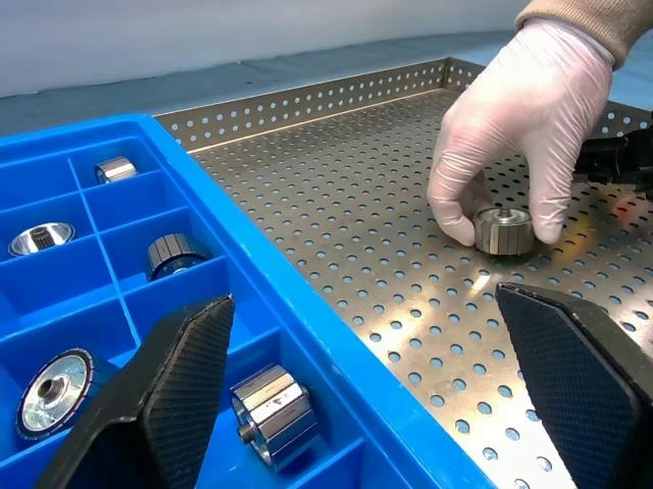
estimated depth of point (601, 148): 27 centimeters
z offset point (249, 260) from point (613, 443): 11 centimeters
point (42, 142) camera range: 27 centimeters
